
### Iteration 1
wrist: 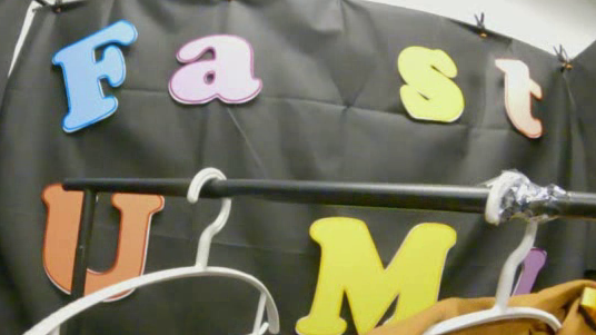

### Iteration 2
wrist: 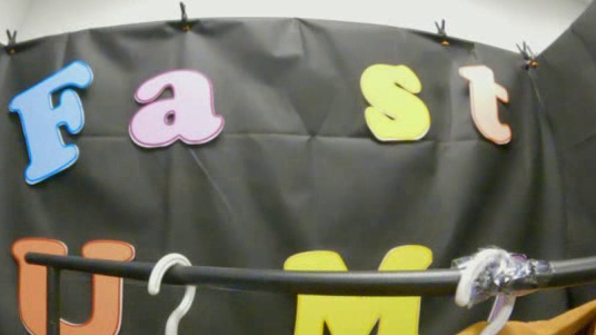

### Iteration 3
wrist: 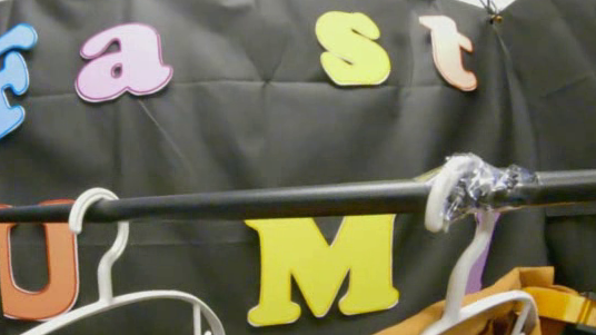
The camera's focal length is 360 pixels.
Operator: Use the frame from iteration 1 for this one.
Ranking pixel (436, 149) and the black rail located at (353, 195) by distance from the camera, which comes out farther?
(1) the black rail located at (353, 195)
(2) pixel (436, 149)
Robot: 2
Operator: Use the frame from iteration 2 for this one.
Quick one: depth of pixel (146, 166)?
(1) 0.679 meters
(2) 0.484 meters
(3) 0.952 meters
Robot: 1
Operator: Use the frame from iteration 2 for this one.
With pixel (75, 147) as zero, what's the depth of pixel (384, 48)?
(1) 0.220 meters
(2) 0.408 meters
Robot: 1
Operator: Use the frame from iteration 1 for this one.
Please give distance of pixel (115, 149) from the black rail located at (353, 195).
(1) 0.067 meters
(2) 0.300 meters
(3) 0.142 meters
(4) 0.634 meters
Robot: 4
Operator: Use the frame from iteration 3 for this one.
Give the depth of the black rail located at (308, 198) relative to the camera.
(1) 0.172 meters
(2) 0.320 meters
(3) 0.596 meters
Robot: 1
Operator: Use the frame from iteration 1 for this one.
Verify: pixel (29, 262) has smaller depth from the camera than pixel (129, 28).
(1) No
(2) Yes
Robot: 2
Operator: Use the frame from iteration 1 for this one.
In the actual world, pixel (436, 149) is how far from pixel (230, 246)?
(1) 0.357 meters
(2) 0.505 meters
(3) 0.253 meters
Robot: 2
